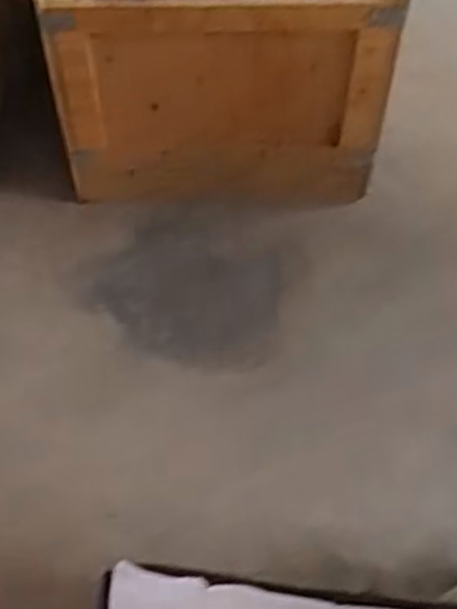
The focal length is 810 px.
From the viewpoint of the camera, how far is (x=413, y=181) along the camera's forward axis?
181.4 centimetres

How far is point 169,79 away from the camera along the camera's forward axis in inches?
60.21

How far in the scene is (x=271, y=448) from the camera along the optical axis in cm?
142.4

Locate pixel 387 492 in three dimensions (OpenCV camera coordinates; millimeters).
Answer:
(265, 312, 1394)

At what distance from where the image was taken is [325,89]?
1.56 meters

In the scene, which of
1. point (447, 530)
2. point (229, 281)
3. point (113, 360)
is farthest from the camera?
point (229, 281)

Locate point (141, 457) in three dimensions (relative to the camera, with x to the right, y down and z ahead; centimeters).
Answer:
(-15.2, 26.5, 143.0)

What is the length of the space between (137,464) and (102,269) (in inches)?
17.18

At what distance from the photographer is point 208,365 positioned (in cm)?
160.7

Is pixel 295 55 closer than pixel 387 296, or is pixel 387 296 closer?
pixel 295 55

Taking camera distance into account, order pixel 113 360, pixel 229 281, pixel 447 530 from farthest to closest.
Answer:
1. pixel 229 281
2. pixel 113 360
3. pixel 447 530

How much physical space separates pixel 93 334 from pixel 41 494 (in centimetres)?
32.9

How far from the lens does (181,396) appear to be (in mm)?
1489

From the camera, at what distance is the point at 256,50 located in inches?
57.91

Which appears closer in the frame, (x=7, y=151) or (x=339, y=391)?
(x=339, y=391)

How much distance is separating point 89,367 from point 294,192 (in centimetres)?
60.0

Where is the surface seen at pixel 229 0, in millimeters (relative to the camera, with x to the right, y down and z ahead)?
(2, -538, 1389)

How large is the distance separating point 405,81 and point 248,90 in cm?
52.9

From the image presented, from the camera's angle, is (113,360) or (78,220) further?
(78,220)

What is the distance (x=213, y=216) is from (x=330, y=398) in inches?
20.25

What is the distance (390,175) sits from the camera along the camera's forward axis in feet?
6.00

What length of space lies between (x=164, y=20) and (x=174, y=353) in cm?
65.9

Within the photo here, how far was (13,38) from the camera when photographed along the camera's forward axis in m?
1.47
